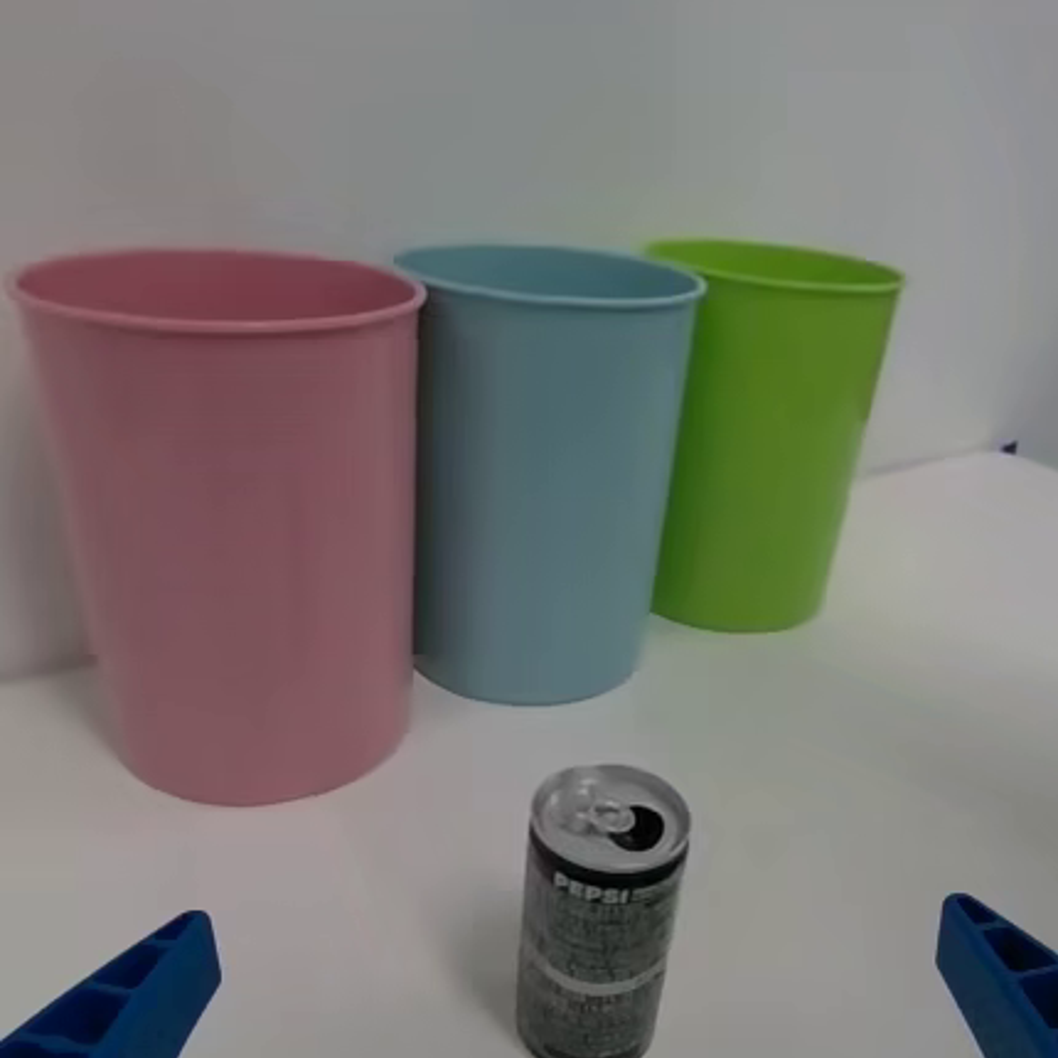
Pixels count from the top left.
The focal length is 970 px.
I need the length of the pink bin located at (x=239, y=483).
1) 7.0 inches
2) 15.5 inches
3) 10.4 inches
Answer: 3
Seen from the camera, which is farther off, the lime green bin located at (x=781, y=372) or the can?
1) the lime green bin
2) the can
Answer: 1
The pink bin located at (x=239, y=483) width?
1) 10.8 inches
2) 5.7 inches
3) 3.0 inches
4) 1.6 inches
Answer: 2
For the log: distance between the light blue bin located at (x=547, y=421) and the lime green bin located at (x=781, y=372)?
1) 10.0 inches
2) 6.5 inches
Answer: 2
